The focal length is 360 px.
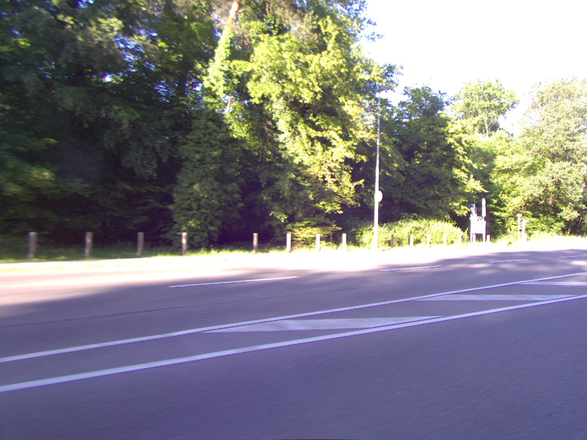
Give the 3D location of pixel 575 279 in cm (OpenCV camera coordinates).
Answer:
(786, 160, 953)

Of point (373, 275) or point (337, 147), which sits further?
point (337, 147)

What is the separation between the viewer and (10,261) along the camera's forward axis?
11.7 metres

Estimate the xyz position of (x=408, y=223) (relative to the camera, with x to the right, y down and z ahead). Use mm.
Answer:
(7786, 251, 23928)

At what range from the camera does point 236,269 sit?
33.1ft

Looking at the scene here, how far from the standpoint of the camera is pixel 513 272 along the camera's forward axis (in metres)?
10.7

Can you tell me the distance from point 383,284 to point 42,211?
14085 mm

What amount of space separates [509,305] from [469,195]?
88.7 ft

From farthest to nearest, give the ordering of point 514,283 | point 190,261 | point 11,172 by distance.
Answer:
point 11,172
point 190,261
point 514,283

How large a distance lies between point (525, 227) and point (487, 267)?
31.9 m

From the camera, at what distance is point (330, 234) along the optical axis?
22.6 metres

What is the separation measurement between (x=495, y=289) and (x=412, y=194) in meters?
21.5

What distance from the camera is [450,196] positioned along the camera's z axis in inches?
1229

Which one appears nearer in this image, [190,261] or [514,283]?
[514,283]

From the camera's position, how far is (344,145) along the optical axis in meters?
19.2

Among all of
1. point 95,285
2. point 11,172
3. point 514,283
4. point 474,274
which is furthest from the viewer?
point 11,172

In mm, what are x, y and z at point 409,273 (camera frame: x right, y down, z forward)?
(3282, 1448, 9939)

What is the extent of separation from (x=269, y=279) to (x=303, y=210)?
37.4ft

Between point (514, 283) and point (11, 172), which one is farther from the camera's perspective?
point (11, 172)

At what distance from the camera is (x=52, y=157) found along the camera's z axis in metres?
18.1

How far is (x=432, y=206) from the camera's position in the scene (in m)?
28.4

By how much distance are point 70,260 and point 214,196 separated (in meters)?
6.42

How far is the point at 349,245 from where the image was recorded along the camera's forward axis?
2057 centimetres
